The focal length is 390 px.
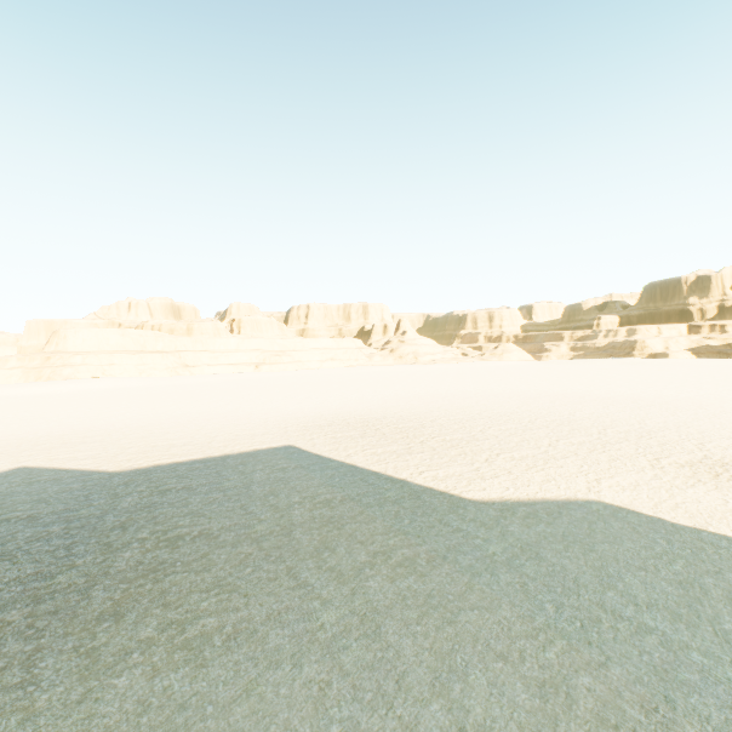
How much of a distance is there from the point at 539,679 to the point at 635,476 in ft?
30.7

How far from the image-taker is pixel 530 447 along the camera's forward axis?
1553 centimetres

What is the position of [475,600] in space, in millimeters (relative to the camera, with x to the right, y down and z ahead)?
(1771, 3801, 6172)

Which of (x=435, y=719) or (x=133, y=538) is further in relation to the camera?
(x=133, y=538)

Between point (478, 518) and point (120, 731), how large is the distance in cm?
737

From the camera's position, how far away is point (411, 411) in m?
25.8

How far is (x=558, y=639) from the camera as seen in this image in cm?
529

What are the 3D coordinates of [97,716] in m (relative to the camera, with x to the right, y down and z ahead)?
(-3.05, 4.01, 4.35)

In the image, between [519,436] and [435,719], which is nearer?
[435,719]

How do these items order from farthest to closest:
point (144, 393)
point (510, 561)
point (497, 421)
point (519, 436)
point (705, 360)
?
point (705, 360) > point (144, 393) > point (497, 421) > point (519, 436) > point (510, 561)

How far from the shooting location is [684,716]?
4118 mm

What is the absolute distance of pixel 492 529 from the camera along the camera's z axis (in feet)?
28.3

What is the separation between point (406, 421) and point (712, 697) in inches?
711

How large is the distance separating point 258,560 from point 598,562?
21.2ft

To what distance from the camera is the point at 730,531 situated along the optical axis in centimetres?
816

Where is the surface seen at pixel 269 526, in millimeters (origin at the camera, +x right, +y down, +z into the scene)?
(-2273, 3829, 9109)

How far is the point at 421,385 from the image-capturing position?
145ft

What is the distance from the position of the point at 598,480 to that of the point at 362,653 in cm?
947

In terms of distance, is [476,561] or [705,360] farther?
[705,360]

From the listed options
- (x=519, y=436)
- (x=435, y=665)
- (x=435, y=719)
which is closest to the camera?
(x=435, y=719)

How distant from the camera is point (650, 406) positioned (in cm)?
2476

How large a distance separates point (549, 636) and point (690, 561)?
3.85 m

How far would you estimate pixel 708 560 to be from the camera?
23.3 feet
